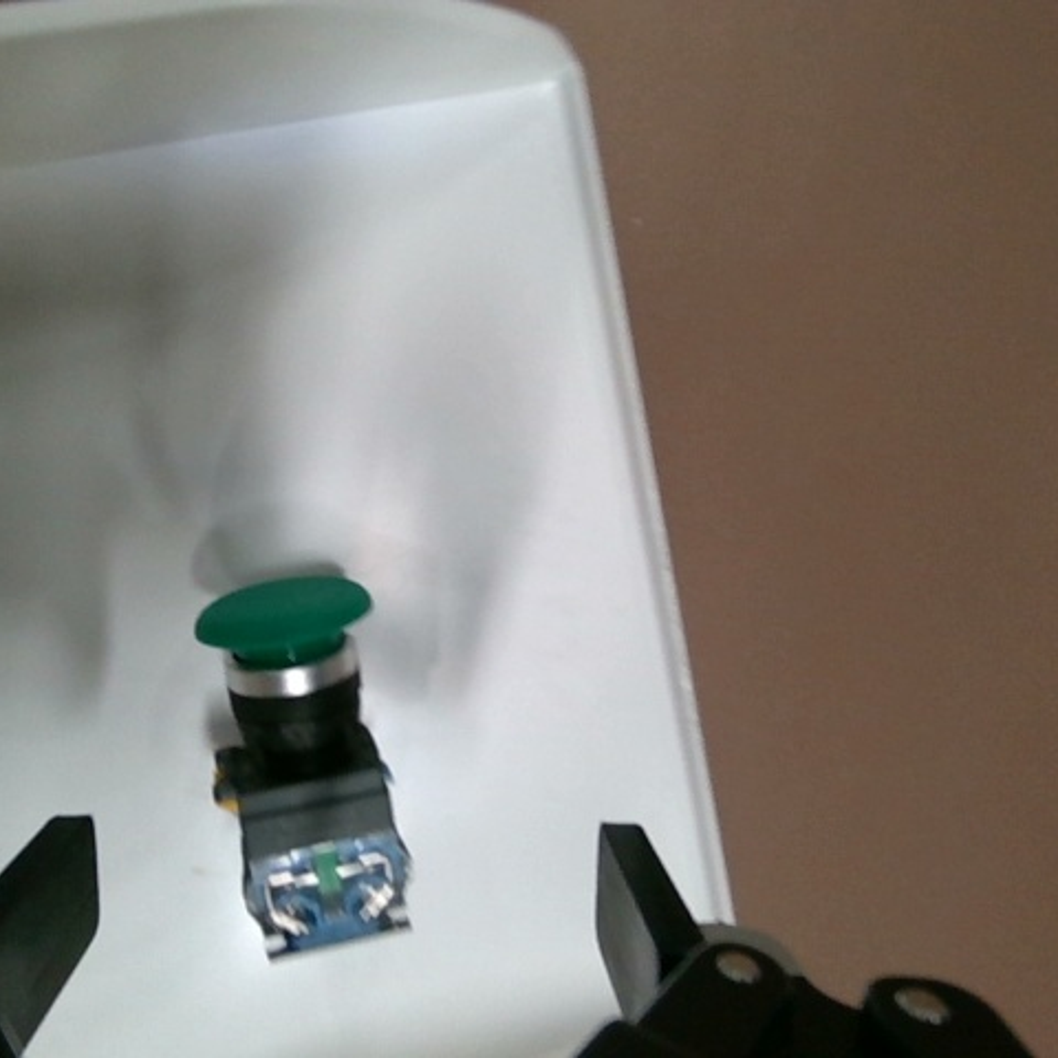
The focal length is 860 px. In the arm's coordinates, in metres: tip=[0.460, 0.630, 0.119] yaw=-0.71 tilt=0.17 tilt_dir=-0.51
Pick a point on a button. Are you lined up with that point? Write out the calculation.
Button: at (298, 759)
Where the gripper would land: (344, 800)
Error right in the picture ≈ -0.009 m
Error up in the picture ≈ 0.009 m
Picture right, in the arm's axes = (cos(yaw), sin(yaw)) = (cos(-0.71), sin(-0.71)) = (0.758, -0.652)
Picture up, in the arm's axes = (-sin(yaw), cos(yaw)) = (0.652, 0.758)
Move = error right · picture right + error up · picture up = -0.009 · (0.758, -0.652) + 0.009 · (0.652, 0.758) = (-0.001, 0.013) m
Goal = tip + move = (0.460, 0.630) + (-0.001, 0.013) = (0.459, 0.643) m
Length of the move = √((-0.001)² + 0.013²) = 0.013 m
Lined up (within 0.02 m)? 0.013 < 0.02, so yes
